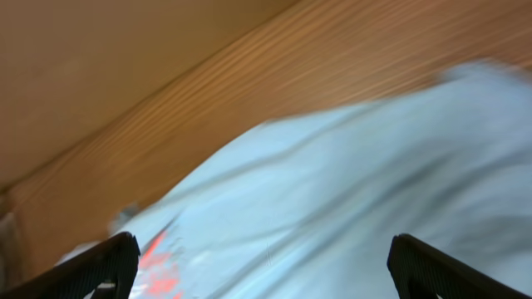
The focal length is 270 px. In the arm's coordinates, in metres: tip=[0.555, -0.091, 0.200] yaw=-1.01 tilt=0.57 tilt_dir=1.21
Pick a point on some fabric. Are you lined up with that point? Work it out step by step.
Fabric: at (279, 221)
Where the gripper would land: (335, 184)
Error right in the image ≈ -0.065 m
Error up in the image ≈ -0.047 m
Image right, in the arm's axes = (cos(yaw), sin(yaw)) = (cos(-1.01), sin(-1.01)) = (0.532, -0.847)
Image up, in the arm's axes = (-sin(yaw), cos(yaw)) = (0.847, 0.532)
Move = error right × image right + error up × image up = -0.065 × (0.532, -0.847) + (-0.047) × (0.847, 0.532) = (-0.074, 0.030) m
New position = tip + move = (0.555, -0.091) + (-0.074, 0.030) = (0.481, -0.061) m
Length of the move = √((-0.074)² + 0.030²) = 0.080 m
Lined up (within 0.02 m)? 0.080 ≥ 0.02, so no
